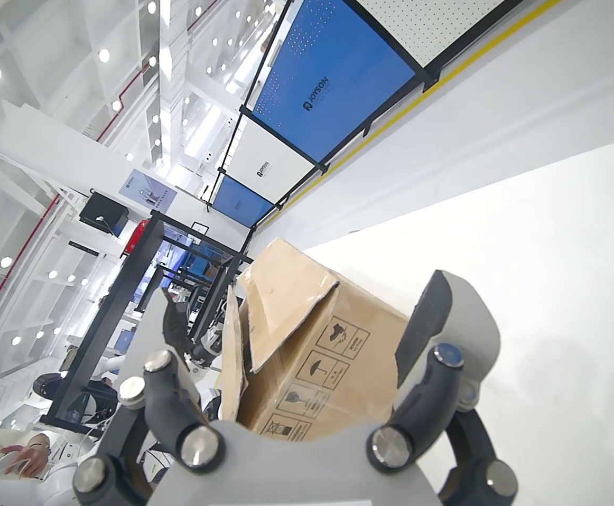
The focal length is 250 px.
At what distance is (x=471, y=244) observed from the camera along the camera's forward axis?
30.8 cm

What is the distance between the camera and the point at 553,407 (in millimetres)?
183

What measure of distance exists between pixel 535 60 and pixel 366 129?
1.62 m

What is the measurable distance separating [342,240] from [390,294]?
0.24 m

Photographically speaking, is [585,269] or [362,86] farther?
[362,86]

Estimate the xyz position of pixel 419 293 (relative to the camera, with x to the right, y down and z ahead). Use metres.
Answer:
(0.151, 0.059, 0.343)

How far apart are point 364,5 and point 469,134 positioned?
1241 millimetres

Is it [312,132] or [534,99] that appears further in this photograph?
[312,132]

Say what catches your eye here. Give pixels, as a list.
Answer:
- box (316,363)

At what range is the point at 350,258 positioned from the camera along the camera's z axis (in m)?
0.55

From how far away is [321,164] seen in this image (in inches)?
128.73

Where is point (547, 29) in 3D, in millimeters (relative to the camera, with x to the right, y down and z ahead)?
(1203, -1124, 1139)

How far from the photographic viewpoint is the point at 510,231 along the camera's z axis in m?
0.27

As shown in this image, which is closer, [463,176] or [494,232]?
[494,232]

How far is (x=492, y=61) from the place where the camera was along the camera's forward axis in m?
1.42

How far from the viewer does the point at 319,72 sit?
224.6 cm

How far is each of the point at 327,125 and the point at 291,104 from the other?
428mm

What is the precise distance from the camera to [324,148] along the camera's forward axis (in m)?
3.09
